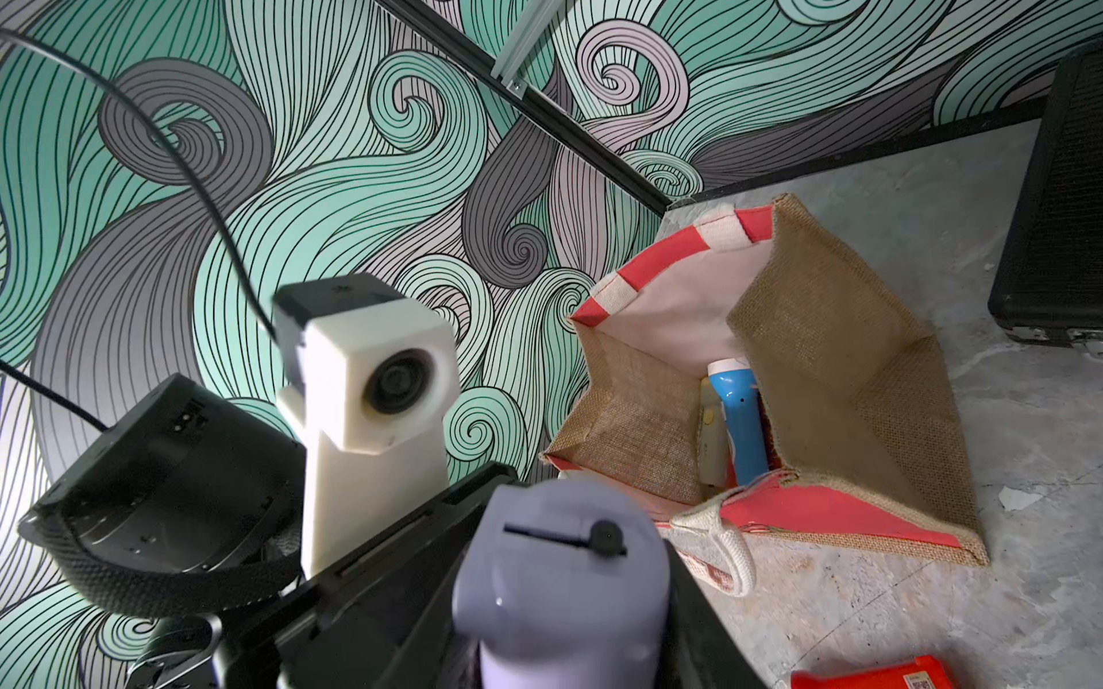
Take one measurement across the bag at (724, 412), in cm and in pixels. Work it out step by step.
Actual size ~ 35.7 cm
Endpoints: (547, 449), (944, 367)
Size in the image = sqrt((944 - 547)**2 + (449 - 367)**2) = 405 px
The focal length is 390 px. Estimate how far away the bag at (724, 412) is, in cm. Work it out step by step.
Distance = focal length * actual size / size in the image = 390 * 35.7 / 405 = 34.4 cm
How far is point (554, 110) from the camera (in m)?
0.683
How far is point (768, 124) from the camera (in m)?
0.537
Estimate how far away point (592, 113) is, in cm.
67.6
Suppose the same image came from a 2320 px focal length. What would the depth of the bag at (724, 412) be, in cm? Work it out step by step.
Distance = focal length * actual size / size in the image = 2320 * 35.7 / 405 = 204.5 cm
